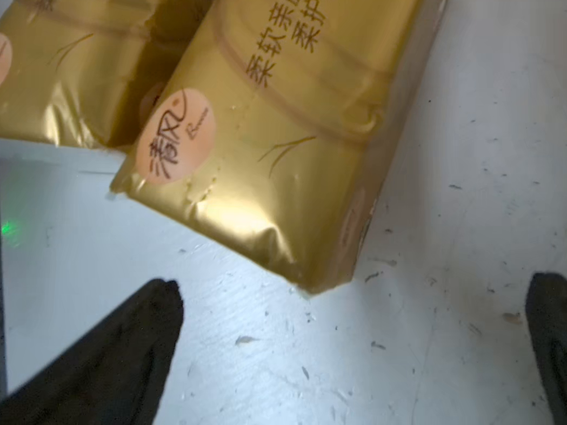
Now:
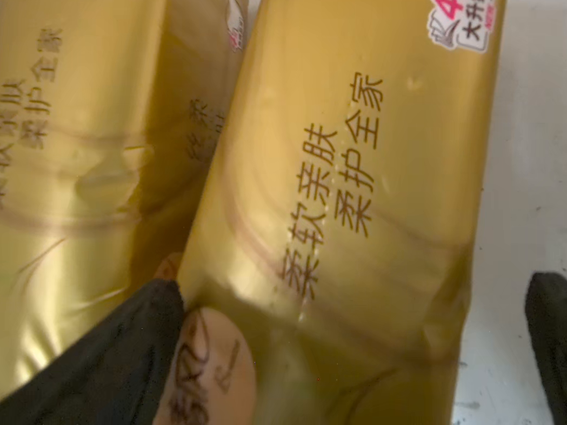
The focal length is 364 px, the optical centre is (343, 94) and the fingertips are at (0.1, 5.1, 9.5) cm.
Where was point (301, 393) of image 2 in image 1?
[245, 144]
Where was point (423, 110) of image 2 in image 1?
out of view
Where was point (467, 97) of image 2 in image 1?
out of view
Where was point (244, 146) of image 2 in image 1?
out of view
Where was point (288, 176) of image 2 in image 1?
[263, 10]
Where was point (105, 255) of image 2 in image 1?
[121, 52]
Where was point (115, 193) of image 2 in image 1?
[136, 14]
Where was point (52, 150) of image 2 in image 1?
out of view
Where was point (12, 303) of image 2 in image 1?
[50, 70]
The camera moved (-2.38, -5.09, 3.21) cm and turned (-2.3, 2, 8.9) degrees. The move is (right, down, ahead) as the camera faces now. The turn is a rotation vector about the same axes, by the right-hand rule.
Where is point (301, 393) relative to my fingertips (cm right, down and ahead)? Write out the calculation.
In image 1: (245, 144)
Lens distortion: small
With the camera's turn undone = (245, 144) rotated by (2.3, -2, -8.9) degrees = (240, 145)
Shift in y = 145 - 393 = -248 px
Pixels from centre = 145 - 94 = 51 px
Depth = (focal length · move down - pixels from centre · move ahead) / shift = (364 · (-5.09) - 51 · 3.21) / (-248) = (-1852.76 - 163.71) / (-248) = -2016.47 / (-248) = 8.1 cm
Right of the camera ≈ -0.9 cm
Down from the camera ≈ 6.2 cm
Offset = (right, down, depth) - fingertips = (-0.9, 6.2, 8.1) - (0.1, 5.1, 9.5) = (-1.0, 1.1, -1.4) cm
Would closing now pinch that exact spot? yes
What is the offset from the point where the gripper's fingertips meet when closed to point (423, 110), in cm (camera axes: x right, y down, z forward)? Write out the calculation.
In image 1: out of view, so can't triangulate
Estimated depth ≈ 10.3 cm
Right of the camera = (x - centre x) · depth / focal length = (423 - 343) · 10.3 / 364 = 2.3 cm
Down from the camera = (y - centre y) · depth / focal length = (110 - 94) · 10.3 / 364 = 0.5 cm
Offset = (right, down, depth) - fingertips = (2.3, 0.5, 10.3) - (0.1, 5.1, 9.5) = (2.2, -4.6, 0.8) cm
Would closing now pinch that exact spot? no
